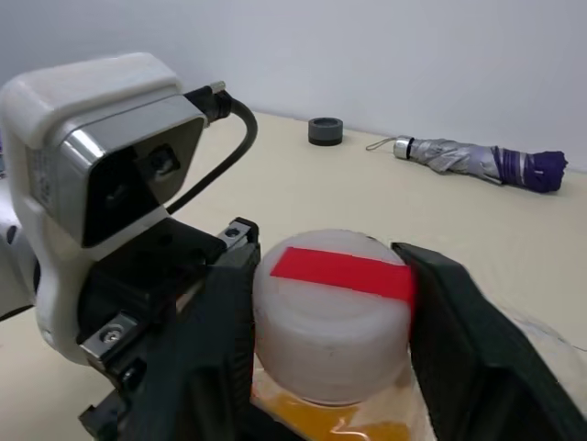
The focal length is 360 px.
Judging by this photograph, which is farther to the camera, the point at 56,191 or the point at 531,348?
the point at 56,191

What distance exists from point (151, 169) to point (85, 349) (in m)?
0.06

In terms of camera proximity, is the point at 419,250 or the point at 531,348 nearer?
the point at 531,348

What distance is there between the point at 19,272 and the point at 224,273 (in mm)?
122

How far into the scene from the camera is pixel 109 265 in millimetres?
128

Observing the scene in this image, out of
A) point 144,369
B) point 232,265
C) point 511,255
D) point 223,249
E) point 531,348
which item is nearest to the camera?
point 531,348

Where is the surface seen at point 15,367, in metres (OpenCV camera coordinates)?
(-0.218, 0.117, 0.283)

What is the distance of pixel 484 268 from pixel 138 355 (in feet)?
1.19

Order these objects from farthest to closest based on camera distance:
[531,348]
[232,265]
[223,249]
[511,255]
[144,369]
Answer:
1. [511,255]
2. [223,249]
3. [144,369]
4. [232,265]
5. [531,348]

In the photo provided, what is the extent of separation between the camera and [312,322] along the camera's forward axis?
0.244 feet

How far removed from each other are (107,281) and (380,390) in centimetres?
9.5

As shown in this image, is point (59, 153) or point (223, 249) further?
point (223, 249)

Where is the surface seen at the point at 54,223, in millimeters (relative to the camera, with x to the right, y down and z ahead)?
(-71, 1, 109)

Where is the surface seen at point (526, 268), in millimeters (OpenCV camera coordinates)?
(247, 51, 374)

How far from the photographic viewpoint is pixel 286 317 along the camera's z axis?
7.6cm

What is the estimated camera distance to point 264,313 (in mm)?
81

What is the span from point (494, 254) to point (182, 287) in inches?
14.83

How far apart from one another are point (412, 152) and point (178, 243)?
0.53 m

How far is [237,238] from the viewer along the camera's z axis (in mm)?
167

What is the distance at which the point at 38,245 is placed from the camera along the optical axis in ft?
0.37

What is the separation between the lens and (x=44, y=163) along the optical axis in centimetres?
9.2

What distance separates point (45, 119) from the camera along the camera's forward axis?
0.09m

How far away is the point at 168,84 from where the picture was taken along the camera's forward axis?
10.8 cm
